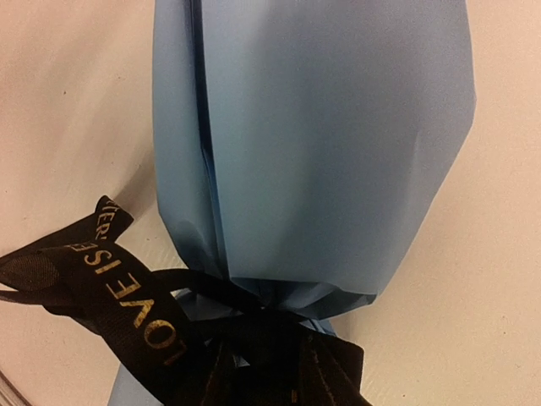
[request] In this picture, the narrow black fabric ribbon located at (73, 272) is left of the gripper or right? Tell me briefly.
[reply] Left, judging by the image.
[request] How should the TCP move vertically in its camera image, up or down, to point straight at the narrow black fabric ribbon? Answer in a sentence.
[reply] Go up to aim at the narrow black fabric ribbon.
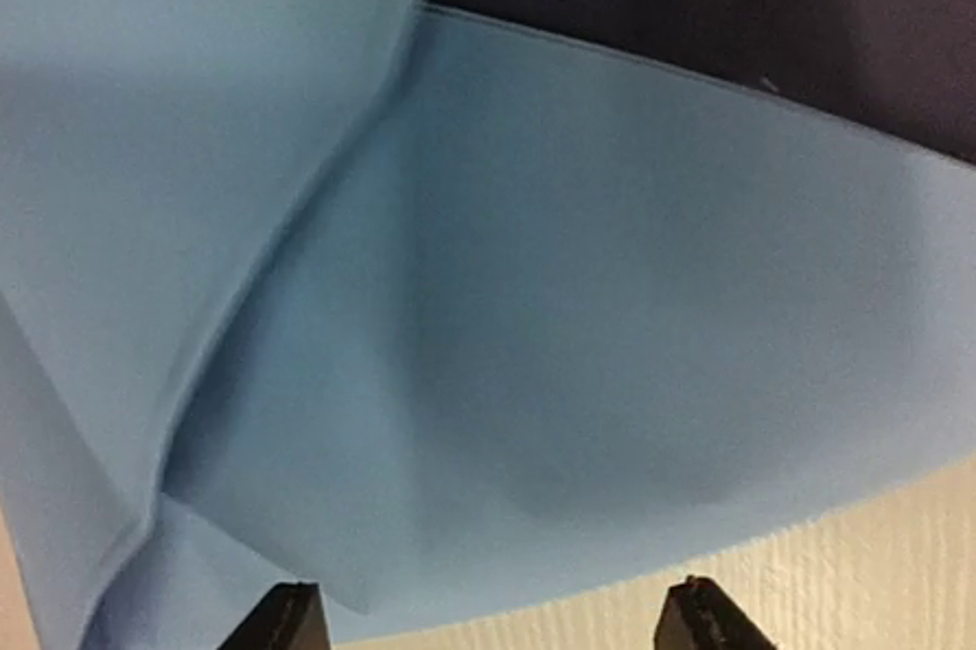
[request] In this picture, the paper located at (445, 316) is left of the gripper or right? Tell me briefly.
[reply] Left, judging by the image.
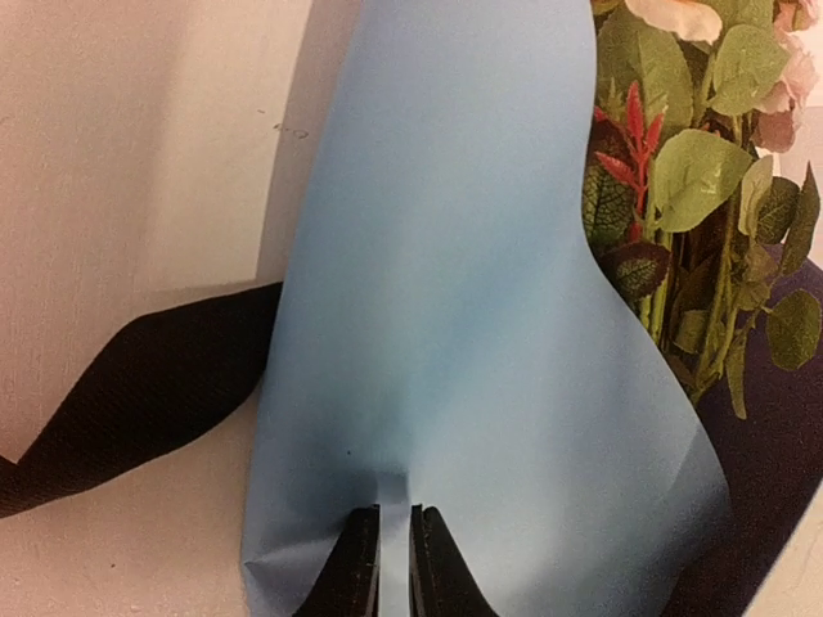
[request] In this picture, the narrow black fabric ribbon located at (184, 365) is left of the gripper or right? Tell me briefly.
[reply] Left, judging by the image.
